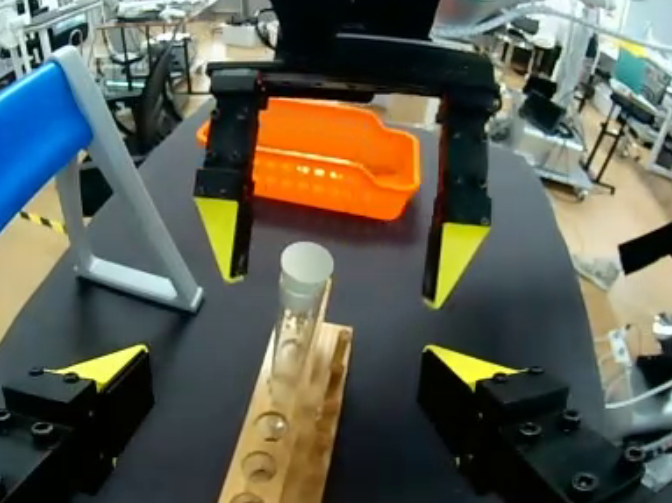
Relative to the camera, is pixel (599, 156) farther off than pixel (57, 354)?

yep

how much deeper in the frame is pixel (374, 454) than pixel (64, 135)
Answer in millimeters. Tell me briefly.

102 mm farther.

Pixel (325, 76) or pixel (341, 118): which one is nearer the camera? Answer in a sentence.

The nearer one is pixel (325, 76).

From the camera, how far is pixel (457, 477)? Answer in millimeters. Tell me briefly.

Looks like 283 mm.

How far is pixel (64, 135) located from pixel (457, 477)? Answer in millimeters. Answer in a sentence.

My estimate is 420 mm.

